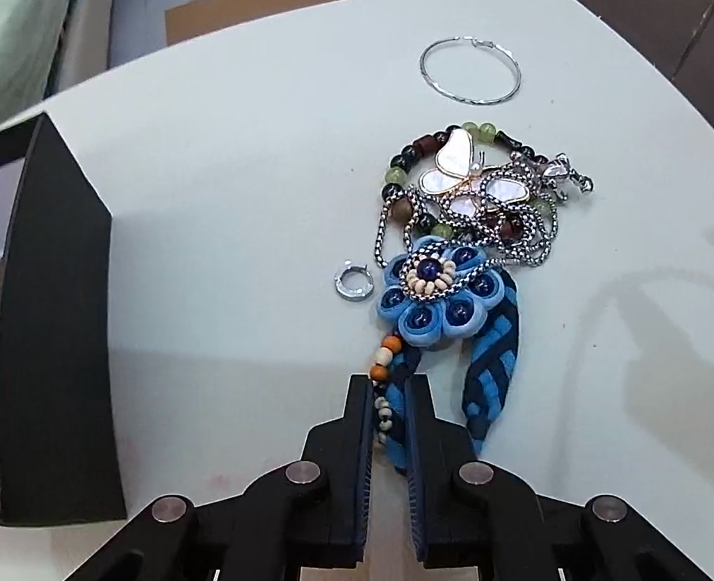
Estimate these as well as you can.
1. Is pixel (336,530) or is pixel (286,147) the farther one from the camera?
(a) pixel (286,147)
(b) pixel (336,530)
(a)
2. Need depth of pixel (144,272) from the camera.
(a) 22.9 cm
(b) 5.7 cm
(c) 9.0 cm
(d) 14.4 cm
(d)
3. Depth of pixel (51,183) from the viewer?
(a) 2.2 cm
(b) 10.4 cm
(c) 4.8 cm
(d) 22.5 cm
(b)
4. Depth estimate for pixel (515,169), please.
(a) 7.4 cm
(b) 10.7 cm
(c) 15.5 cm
(c)
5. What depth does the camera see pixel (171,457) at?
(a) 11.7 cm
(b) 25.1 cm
(a)
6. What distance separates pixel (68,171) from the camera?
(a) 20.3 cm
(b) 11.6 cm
(b)
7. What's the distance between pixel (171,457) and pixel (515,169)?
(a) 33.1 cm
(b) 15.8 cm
(b)
